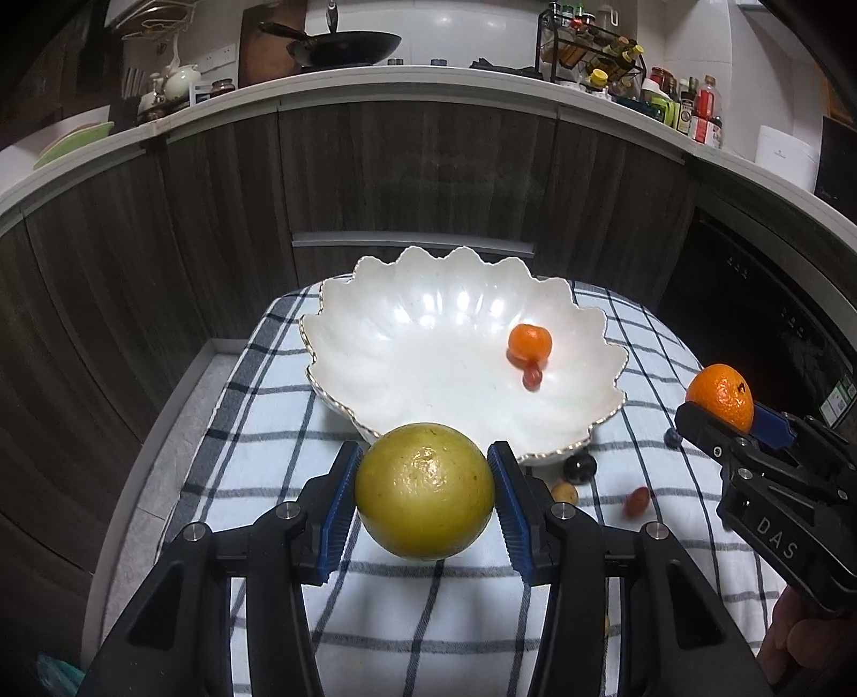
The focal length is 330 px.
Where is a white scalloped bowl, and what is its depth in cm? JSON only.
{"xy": [375, 343], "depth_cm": 33.1}
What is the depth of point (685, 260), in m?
0.608
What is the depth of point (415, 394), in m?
0.290
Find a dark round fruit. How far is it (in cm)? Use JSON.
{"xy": [580, 468], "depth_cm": 22.6}
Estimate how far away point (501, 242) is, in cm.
71.8
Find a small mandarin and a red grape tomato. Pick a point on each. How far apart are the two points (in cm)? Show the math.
Small mandarin: at (529, 342), depth ≈ 30.3 cm
Red grape tomato: at (532, 377), depth ≈ 29.5 cm
Gap across the image ≈ 3.3 cm
Depth gap = 30.3 − 29.5 = 0.8 cm
Total distance = √(gap across the image² + depth gap²) = √(3.3² + 0.8²) = 3.4 cm
